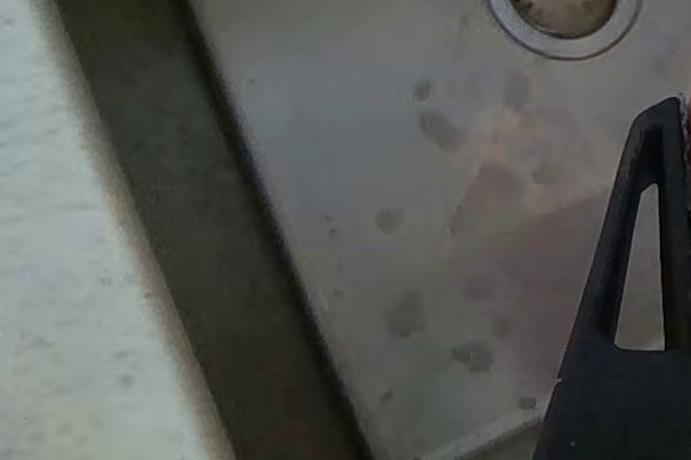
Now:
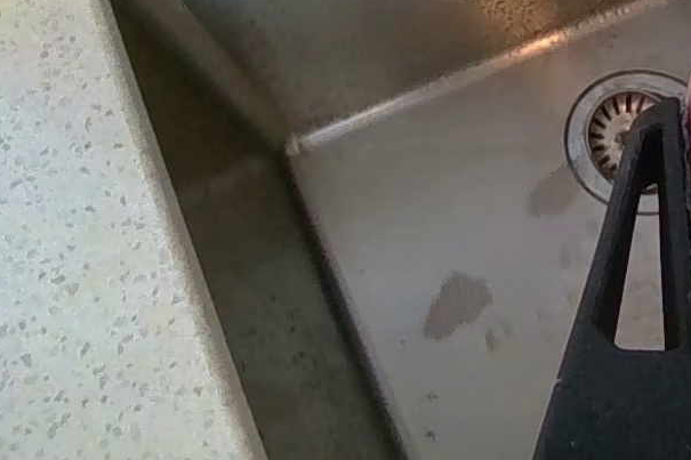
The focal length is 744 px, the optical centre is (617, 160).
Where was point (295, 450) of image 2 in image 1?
[190, 269]
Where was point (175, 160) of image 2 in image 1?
out of view
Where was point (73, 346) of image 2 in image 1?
out of view
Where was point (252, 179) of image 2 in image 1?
out of view
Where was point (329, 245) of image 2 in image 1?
[218, 54]
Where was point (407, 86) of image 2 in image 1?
out of view
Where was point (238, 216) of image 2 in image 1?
[119, 17]
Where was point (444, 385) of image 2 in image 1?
[339, 208]
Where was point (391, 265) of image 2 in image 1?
[286, 82]
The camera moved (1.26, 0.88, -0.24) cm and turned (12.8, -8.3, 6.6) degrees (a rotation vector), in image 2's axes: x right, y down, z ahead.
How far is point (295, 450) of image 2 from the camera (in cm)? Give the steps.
Match in image 1: (190, 269)
Lens distortion: small
With the camera's turn undone = (190, 269) rotated by (-12.8, 8.3, -6.6) degrees = (325, 477)
Disparity in x = 325 - 295 = 30 px
Pixels from centre = 325 - 617 = -292 px
Depth = (focal length * move right - pixels from centre * move ahead) / disparity = (744 * 1.26 - (-292) * (-0.24)) / 30 = (937.44 - 70.08) / 30 = 867.36 / 30 = 28.9 cm
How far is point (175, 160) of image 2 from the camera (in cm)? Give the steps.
Match in image 1: out of view, so can't triangulate
Estimated depth ~ 31.0 cm
